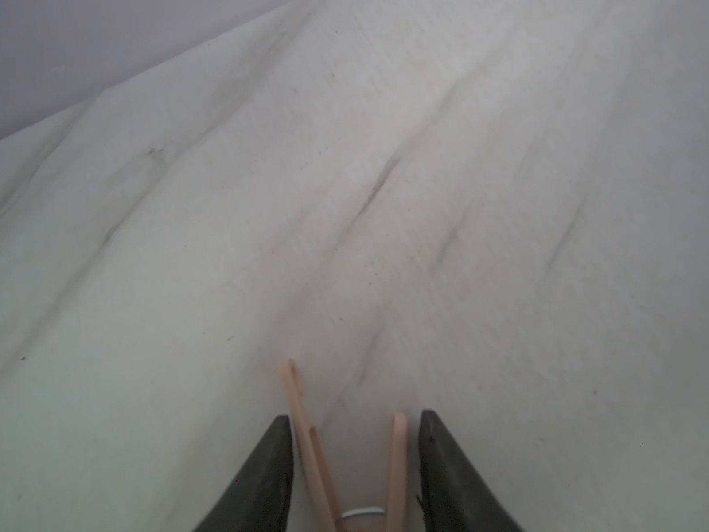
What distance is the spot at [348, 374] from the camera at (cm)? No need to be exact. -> About 11 cm.
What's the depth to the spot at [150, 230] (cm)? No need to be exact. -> About 13 cm.
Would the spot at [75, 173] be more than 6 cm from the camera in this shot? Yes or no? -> Yes.
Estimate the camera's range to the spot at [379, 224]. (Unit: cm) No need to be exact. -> About 12 cm.
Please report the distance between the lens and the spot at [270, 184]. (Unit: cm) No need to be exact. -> About 13 cm.
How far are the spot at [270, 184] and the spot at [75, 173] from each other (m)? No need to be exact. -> About 0.10 m.
